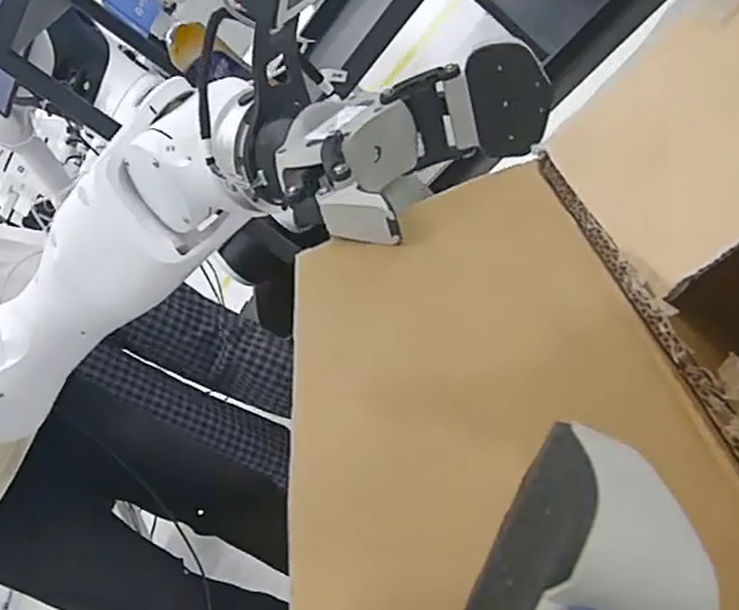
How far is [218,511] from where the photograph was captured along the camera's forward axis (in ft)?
3.472

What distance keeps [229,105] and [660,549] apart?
37.1 cm

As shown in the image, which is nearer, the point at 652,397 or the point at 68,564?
the point at 652,397

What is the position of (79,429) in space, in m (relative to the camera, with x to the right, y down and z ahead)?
(-0.444, 0.195, 0.913)

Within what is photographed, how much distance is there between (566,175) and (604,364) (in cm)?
10.6

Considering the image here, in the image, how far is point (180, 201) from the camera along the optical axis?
45.2 centimetres

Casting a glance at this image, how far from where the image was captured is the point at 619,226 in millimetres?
254

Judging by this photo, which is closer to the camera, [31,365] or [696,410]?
[696,410]

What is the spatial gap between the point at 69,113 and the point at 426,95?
0.537 meters

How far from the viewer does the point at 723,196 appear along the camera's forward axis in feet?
0.735

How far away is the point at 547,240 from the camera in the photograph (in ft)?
0.904

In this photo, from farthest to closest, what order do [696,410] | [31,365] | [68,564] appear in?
1. [68,564]
2. [31,365]
3. [696,410]

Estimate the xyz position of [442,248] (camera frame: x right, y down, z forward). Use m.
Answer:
(0.031, -0.022, 0.300)

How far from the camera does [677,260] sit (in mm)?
226

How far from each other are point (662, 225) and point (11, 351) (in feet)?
1.636

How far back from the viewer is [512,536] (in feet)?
0.314

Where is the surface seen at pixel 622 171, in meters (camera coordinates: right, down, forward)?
(0.093, -0.048, 0.269)

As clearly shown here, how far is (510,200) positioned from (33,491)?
0.804 meters

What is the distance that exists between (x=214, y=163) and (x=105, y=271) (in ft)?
0.461

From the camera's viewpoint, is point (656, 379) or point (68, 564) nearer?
point (656, 379)

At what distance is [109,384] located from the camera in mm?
963

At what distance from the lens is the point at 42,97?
0.718 meters

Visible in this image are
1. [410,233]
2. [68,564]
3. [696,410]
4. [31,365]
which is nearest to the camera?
[696,410]
